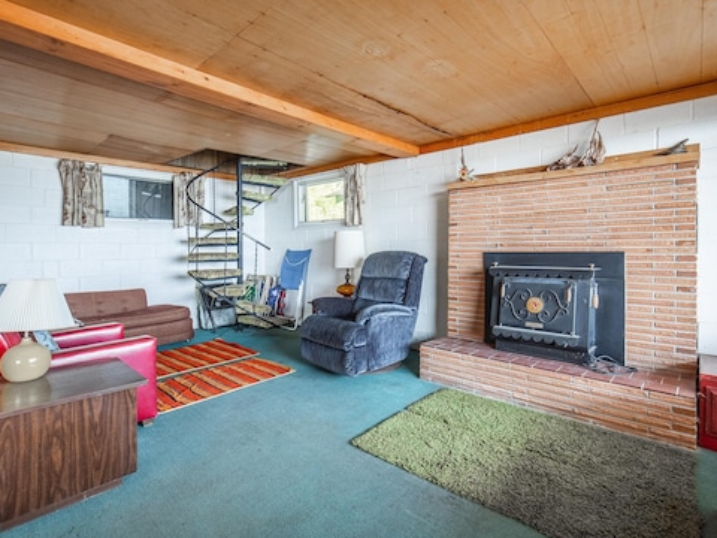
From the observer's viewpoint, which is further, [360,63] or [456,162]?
[456,162]

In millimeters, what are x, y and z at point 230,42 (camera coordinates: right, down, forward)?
(-714, -1280, 2247)

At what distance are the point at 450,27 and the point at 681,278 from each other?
7.29 ft

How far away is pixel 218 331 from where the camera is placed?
224 inches

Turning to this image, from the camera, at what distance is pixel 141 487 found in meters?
2.04

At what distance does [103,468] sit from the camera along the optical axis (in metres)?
1.99

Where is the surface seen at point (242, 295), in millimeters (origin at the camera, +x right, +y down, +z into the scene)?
(-1517, 334, 5404)

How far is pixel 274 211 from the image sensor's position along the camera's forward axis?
6.41m

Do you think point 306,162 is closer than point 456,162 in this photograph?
No

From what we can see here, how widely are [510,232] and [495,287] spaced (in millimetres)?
520

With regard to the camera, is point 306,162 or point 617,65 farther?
point 306,162

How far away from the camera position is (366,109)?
130 inches

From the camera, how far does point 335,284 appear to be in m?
5.42

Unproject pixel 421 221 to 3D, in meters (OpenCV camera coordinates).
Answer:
(0.71, -0.53, 4.36)

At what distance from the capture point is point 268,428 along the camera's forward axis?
2.62 metres

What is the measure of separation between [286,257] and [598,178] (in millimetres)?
4178

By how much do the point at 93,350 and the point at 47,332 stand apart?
253 millimetres

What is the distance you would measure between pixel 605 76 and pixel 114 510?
3699 millimetres

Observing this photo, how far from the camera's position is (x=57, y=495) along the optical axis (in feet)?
6.14

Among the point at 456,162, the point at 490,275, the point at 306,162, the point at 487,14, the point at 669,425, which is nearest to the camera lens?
the point at 487,14

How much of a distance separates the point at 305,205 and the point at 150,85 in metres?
3.18

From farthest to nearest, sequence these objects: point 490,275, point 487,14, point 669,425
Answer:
point 490,275
point 669,425
point 487,14

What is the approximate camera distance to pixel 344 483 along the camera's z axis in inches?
78.8
